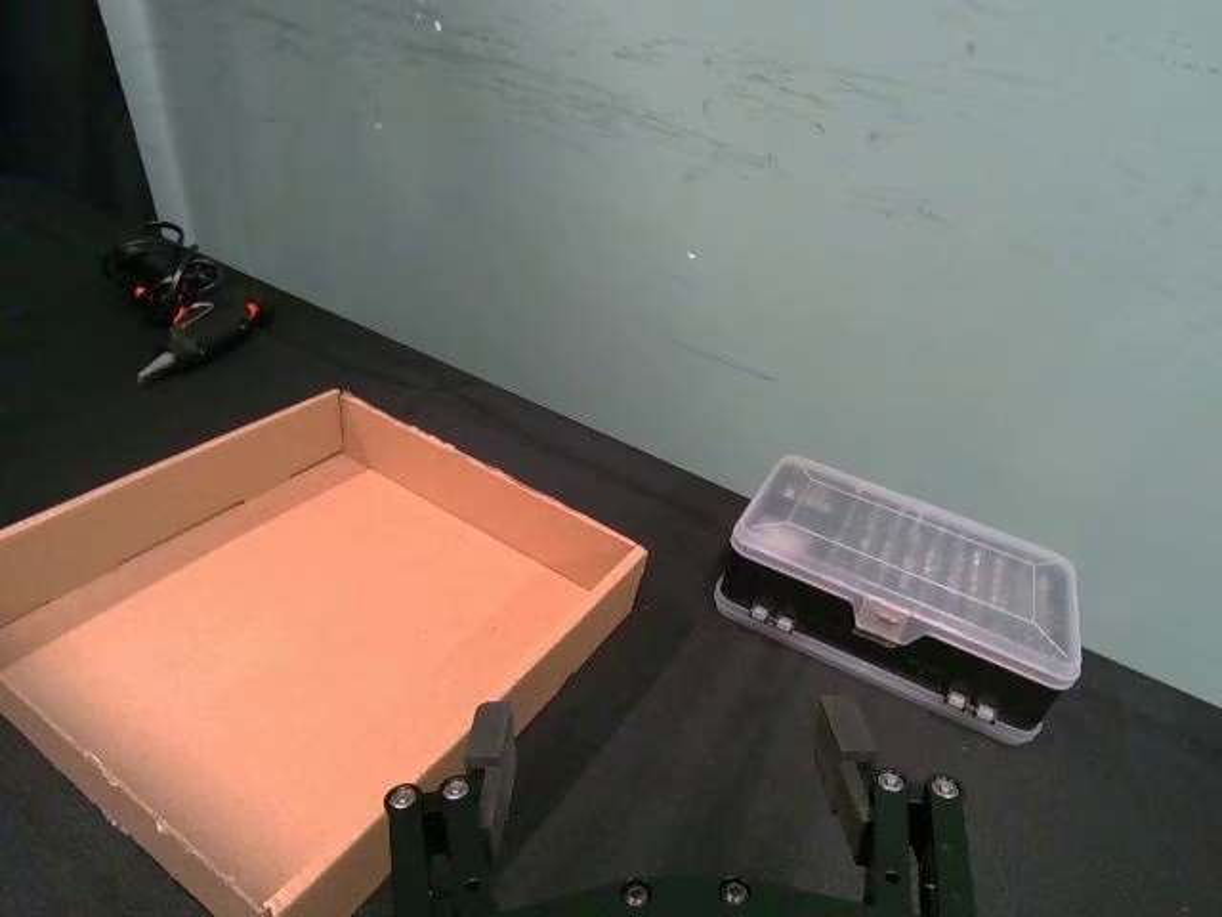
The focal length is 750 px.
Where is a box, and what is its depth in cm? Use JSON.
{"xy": [260, 631], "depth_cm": 31.7}
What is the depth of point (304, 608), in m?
0.331
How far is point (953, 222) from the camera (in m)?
0.573
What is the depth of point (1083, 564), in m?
0.631
